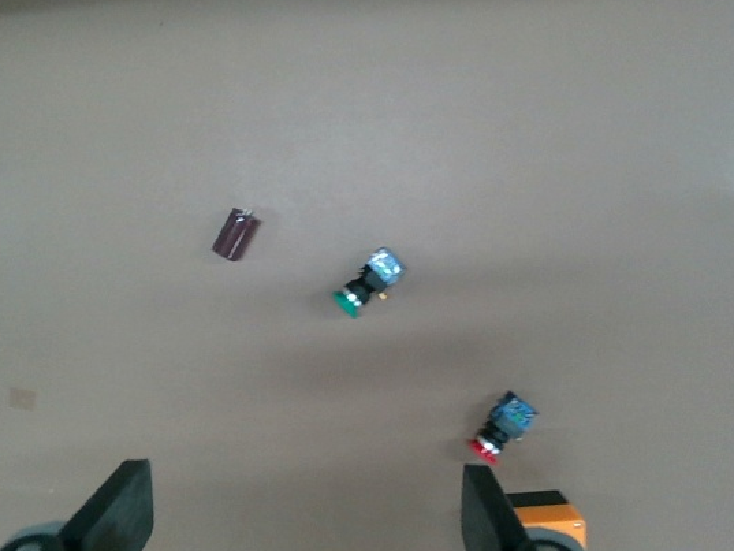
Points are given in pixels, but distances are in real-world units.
Compute the norm of the vector from the spot at pixel (639, 312) to the spot at pixel (264, 112).

0.469 m.

If you measured straight from the spot at pixel (582, 198) to the spot at pixel (533, 291) with a ruler, what would you get?

0.114 m.

How far does the spot at pixel (491, 203) lie from the point of view of this shot?

0.583 m.

camera to the spot at pixel (639, 312) distance pls

0.600 m.

What's the range from the camera to the spot at pixel (533, 291)?

0.595 m.

